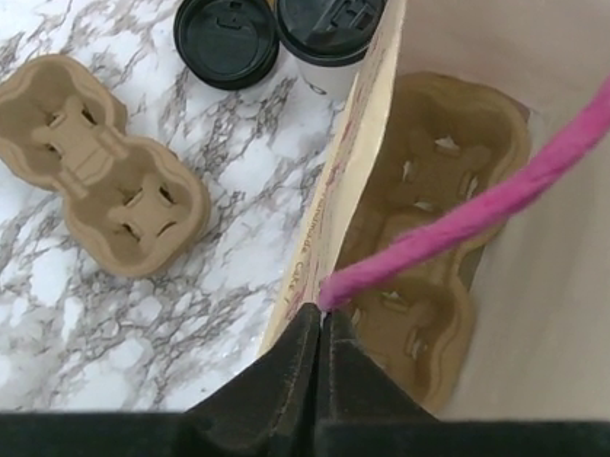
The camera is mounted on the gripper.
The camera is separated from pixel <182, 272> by 0.535 metres.
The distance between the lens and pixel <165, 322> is 0.528 metres.
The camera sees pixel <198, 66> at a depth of 0.533 metres.
